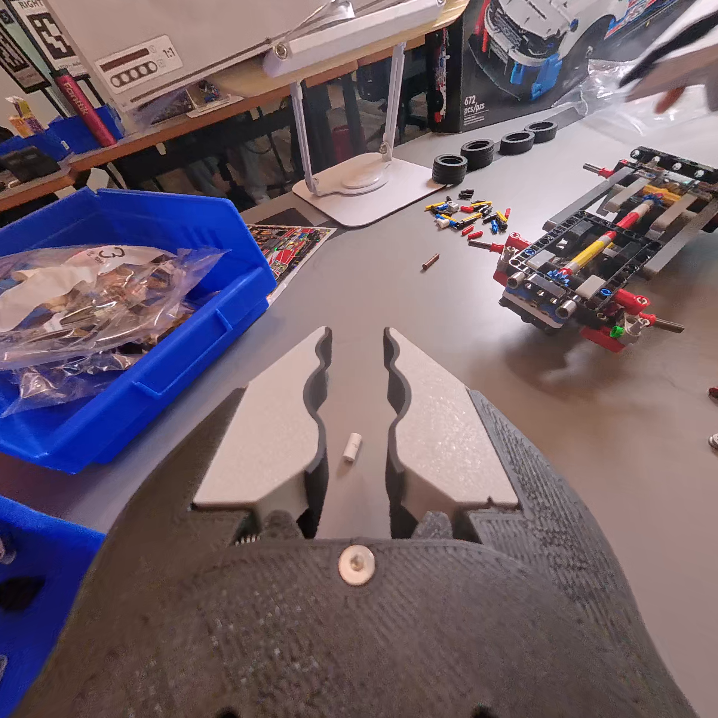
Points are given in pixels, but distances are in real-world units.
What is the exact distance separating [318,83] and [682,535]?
1.626 m

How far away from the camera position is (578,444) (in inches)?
6.74

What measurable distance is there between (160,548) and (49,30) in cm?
264.3

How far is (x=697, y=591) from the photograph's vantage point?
0.126 m

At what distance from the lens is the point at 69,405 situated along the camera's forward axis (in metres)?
0.253

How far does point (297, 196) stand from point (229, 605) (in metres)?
0.535

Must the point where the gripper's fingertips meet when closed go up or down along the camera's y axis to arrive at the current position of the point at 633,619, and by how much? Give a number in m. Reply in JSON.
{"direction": "down", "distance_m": 0.055}

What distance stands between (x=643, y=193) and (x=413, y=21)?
0.295 m

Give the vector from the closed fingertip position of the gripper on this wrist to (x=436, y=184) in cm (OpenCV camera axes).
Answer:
(10.4, -22.1, 25.2)

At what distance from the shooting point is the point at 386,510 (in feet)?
0.558

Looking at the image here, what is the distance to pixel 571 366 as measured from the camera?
203mm

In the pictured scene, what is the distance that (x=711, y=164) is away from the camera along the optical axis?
1.023 ft

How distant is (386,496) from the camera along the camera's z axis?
174 mm

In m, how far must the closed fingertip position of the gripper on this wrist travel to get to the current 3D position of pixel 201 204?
0.207

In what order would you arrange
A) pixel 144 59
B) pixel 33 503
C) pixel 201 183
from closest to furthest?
pixel 33 503
pixel 144 59
pixel 201 183

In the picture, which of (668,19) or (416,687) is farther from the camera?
(668,19)

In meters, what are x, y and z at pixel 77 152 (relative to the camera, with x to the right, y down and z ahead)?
(-1.099, -0.807, 1.178)

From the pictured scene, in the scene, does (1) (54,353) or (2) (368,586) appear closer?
(2) (368,586)

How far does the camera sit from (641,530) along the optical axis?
5.59 inches

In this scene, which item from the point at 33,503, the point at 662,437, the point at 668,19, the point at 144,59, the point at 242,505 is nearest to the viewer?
the point at 242,505

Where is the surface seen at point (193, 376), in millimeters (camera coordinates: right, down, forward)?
(-140, 15, 256)

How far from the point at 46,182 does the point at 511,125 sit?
1.522 metres

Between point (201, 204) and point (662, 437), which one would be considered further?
point (201, 204)

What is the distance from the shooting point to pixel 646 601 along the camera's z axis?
12.7 centimetres

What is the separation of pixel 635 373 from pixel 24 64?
2.924 meters

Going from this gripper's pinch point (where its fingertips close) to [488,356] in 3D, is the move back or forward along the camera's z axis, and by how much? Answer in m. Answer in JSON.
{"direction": "forward", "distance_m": 0.068}

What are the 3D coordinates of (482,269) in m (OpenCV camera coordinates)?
(0.117, -0.085, 0.283)
